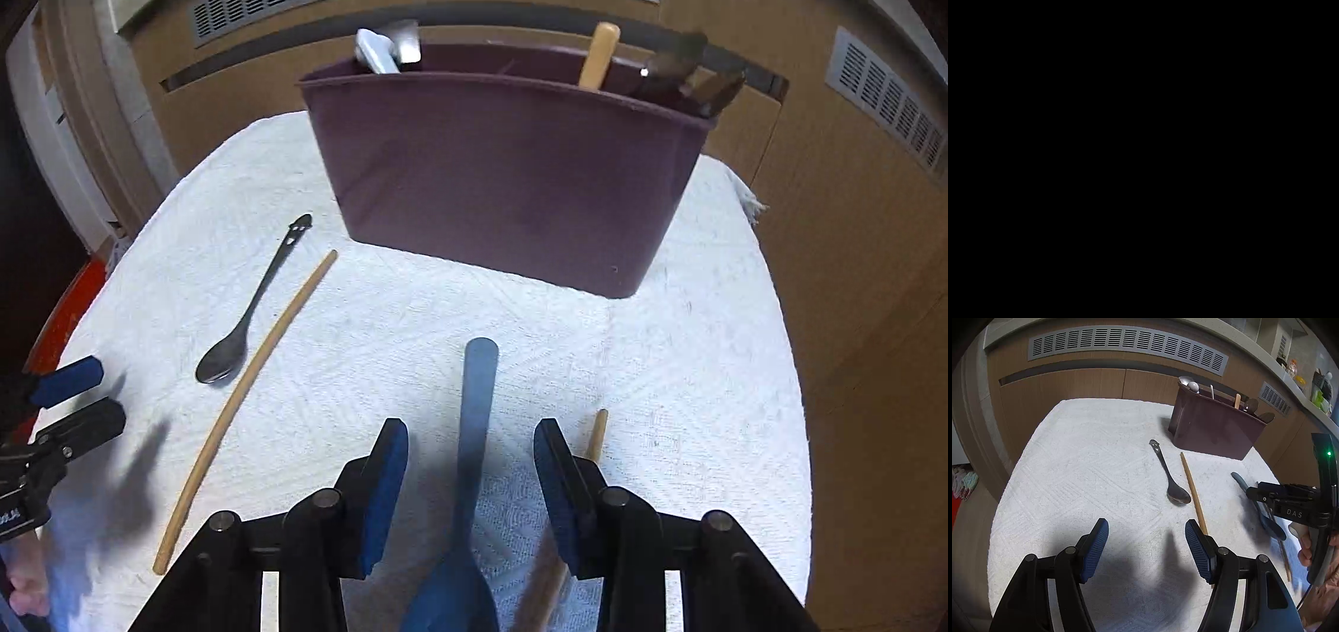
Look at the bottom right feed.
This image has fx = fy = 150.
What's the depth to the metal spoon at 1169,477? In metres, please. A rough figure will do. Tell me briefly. From the lens, the metal spoon at 1169,477 is about 0.20 m away.
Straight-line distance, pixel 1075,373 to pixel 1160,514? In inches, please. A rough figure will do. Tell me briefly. A straight line from pixel 1075,373 to pixel 1160,514 would be 16 in long.
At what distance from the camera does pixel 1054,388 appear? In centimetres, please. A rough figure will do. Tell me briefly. Pixel 1054,388 is at a depth of 31 cm.
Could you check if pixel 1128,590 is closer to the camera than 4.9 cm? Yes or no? no
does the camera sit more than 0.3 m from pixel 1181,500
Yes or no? no
